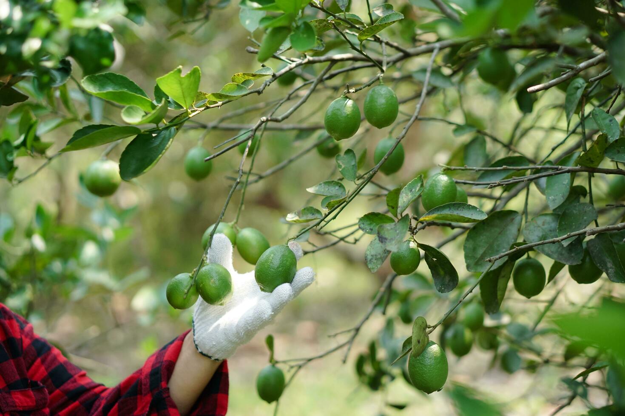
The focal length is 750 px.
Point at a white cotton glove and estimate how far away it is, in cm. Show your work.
Pixel: (240, 304)
Edge pixels: (197, 348), (300, 247)
Apparent size = √((300 - 197)² + (348 - 247)²) = 144 px
True size ≈ 17.5 cm
Depth = focal length · true size / apparent size = 750 · 17.5 / 144 = 91.1 cm
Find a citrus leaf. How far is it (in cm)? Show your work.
Pixel: (98, 136)
Edge pixels: (61, 150), (139, 128)
Apparent size = √((139 - 61)² + (150 - 128)²) = 81 px
True size ≈ 7.8 cm
Depth = focal length · true size / apparent size = 750 · 7.8 / 81 = 72.2 cm
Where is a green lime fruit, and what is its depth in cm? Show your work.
Pixel: (429, 369)
Edge pixels: (423, 391), (435, 342)
Apparent size = √((435 - 423)² + (391 - 342)²) = 50 px
True size ≈ 4.8 cm
Depth = focal length · true size / apparent size = 750 · 4.8 / 50 = 72.0 cm
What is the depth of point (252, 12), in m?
0.93
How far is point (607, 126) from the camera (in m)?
0.77
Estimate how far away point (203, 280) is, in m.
0.78
